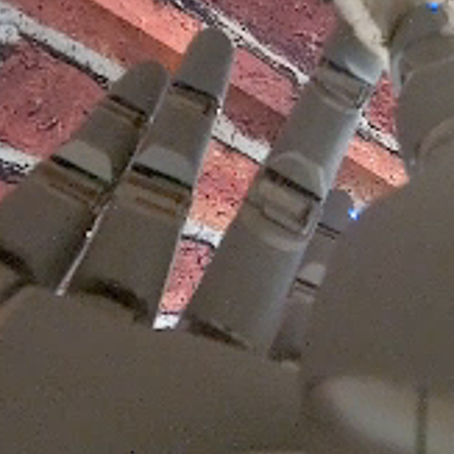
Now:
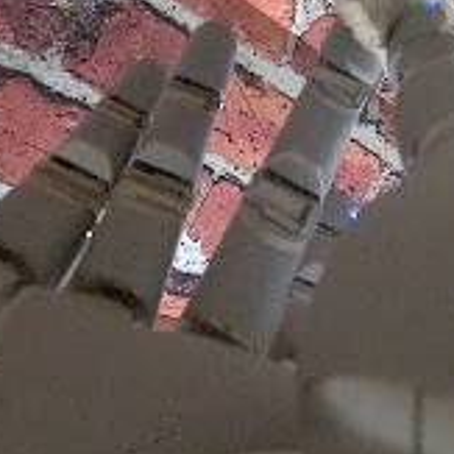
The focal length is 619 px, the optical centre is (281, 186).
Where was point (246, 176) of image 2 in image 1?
hidden
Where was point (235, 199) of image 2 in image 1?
hidden
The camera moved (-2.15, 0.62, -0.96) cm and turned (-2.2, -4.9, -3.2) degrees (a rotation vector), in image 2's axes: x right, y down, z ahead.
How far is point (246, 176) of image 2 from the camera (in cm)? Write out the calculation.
In image 1: hidden, so can't triangulate
Depth by eye ≈ 46.4 cm
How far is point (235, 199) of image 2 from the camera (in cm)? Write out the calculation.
In image 1: hidden, so can't triangulate
Depth by eye ≈ 46.8 cm
